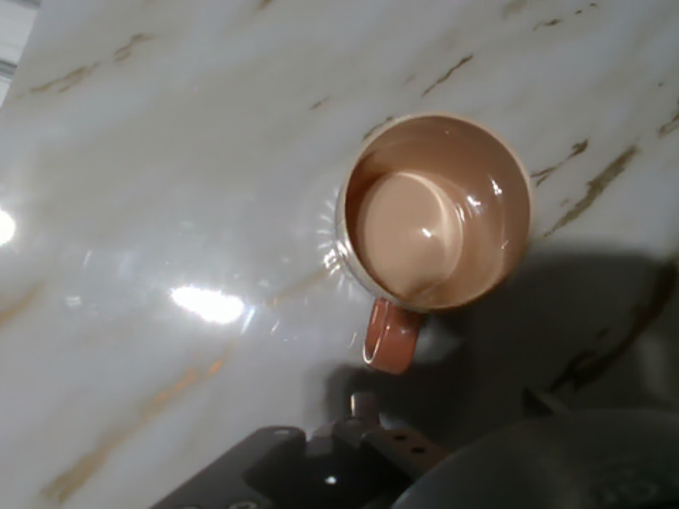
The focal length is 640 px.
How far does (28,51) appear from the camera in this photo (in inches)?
14.14

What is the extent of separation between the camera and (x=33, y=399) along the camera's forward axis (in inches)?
13.58

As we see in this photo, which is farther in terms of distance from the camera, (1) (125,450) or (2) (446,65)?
(2) (446,65)

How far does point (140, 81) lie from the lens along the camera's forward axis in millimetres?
362

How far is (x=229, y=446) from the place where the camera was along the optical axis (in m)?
0.350

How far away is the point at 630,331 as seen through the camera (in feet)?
1.215

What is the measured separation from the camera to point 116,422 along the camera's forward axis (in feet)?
1.138

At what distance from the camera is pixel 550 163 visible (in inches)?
14.72

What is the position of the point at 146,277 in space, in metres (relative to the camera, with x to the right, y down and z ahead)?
(-0.106, 0.013, 0.353)

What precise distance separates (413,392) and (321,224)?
0.354 feet

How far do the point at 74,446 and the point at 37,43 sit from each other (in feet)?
0.731

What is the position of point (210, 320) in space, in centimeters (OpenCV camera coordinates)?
(-7.2, 3.6, 35.4)

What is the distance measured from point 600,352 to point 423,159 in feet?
0.501

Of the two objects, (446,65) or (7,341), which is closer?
(7,341)

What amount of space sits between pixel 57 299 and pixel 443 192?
22.2cm

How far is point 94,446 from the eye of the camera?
345mm

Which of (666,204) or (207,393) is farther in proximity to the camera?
(666,204)
